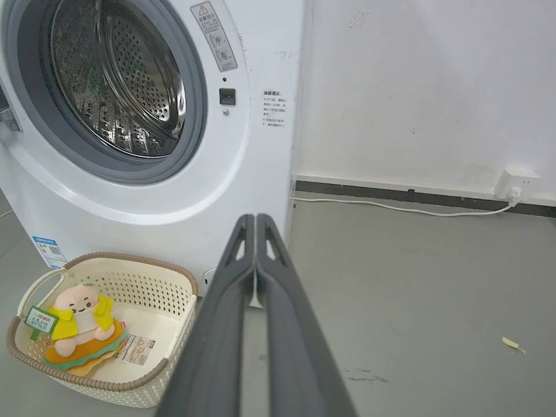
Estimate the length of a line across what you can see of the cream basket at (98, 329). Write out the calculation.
True size ≈ 25.0 cm
Opposite edges: (74, 389), (130, 255)
Size in the image = √((130 − 74)² + (389 − 255)²) = 145 px
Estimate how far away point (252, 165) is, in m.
0.42
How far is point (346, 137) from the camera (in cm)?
90.1
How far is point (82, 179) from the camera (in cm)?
54.8
